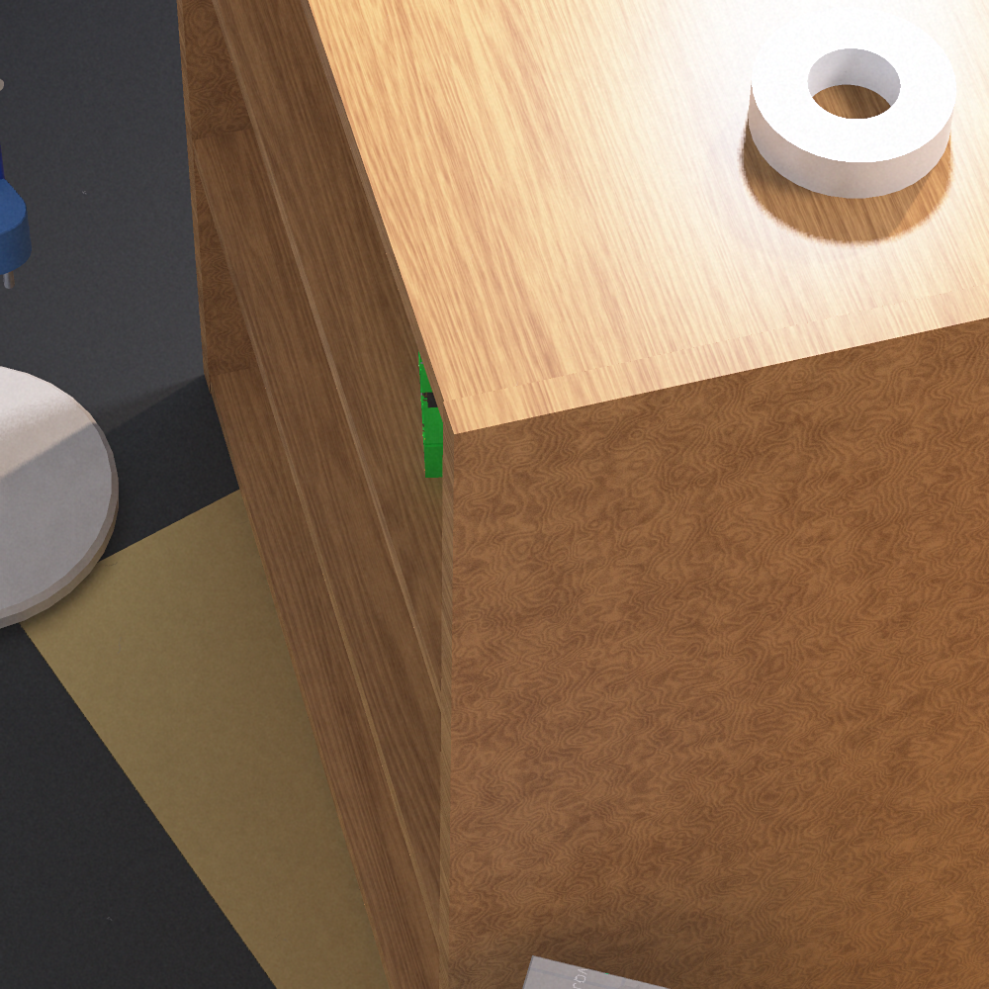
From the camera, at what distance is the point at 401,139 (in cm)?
140.7

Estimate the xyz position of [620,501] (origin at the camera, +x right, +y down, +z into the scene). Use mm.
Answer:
(43, 3, 1394)

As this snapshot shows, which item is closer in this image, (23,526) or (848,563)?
(848,563)

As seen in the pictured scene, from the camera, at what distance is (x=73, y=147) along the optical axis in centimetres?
212.5

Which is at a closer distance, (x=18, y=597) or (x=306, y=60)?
(x=306, y=60)

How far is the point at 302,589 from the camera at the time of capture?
1950 millimetres

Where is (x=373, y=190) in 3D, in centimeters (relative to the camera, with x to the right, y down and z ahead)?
(-4.1, -10.3, 139.4)

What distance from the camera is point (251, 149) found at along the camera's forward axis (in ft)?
6.14

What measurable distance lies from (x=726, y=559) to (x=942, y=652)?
0.435 feet

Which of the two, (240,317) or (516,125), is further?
(240,317)

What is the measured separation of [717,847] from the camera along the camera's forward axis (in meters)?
1.61

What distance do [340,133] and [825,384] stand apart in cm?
34.0

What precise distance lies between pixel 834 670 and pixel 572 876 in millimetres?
146

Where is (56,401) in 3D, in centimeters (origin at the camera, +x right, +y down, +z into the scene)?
(-21.4, -4.6, 201.2)

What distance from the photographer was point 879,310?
53.83 inches

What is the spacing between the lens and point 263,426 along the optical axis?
200.5 centimetres

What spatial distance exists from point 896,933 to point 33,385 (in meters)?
0.55

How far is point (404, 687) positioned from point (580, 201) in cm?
36.7

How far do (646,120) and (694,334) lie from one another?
94 mm

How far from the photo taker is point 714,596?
146.0 centimetres

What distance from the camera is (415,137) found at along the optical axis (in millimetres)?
1408

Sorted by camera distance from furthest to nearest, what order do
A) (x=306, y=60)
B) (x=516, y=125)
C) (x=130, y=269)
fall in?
1. (x=130, y=269)
2. (x=306, y=60)
3. (x=516, y=125)

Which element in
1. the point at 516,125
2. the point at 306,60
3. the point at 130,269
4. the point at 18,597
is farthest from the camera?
the point at 130,269
